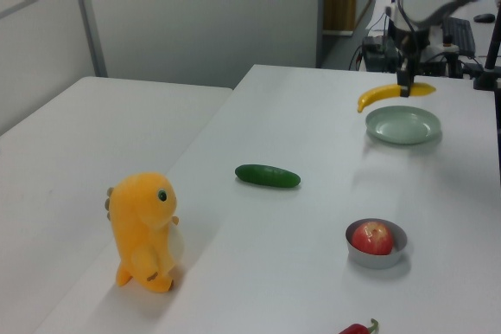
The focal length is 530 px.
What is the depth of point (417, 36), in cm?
121.3
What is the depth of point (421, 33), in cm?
121.3
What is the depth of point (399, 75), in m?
1.27
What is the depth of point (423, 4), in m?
1.04
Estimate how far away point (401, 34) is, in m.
1.23
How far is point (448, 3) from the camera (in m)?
1.01
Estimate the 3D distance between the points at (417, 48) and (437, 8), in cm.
20.6
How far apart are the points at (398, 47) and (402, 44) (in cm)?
1.4
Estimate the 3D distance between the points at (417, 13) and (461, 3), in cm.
8.6
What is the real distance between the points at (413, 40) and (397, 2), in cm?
9.4
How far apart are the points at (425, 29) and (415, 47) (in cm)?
4.3
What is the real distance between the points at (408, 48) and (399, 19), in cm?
7.3
